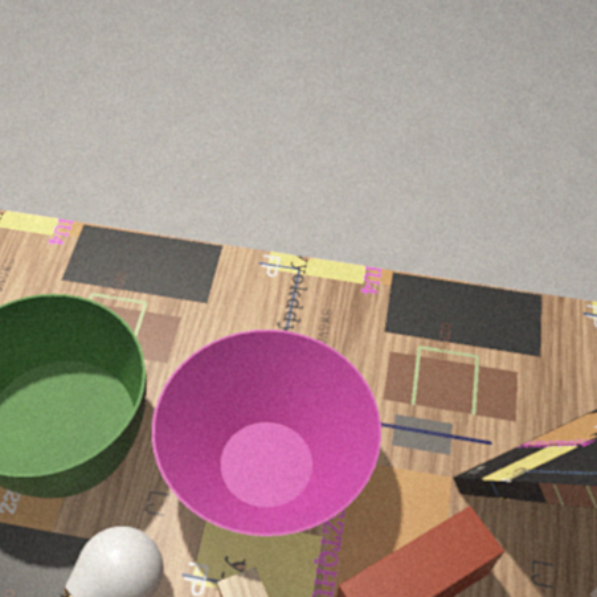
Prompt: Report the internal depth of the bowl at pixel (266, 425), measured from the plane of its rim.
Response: 6.0 cm.

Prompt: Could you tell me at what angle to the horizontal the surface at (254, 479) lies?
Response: 0°.

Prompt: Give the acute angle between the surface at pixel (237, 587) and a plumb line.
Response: 90°.

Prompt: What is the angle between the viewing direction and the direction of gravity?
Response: 35°.

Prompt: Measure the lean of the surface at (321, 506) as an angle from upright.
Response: 34°.

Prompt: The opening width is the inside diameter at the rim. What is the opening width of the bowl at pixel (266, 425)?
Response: 14.8 cm.

